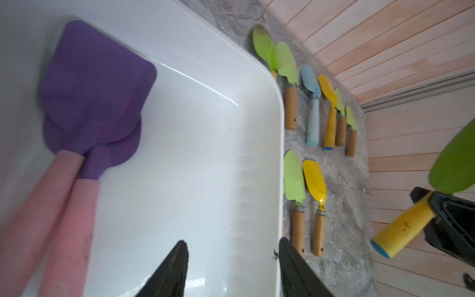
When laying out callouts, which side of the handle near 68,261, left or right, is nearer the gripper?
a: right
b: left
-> a
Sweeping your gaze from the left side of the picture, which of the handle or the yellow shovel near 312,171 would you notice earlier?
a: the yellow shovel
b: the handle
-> b
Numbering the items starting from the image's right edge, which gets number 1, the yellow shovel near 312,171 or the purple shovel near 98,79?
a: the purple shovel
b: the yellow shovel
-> b
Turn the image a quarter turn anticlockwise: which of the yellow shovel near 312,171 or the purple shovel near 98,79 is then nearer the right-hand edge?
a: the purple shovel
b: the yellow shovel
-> b
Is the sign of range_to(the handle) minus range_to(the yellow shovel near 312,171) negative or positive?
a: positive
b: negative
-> b
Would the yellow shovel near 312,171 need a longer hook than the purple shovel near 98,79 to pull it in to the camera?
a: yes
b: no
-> a
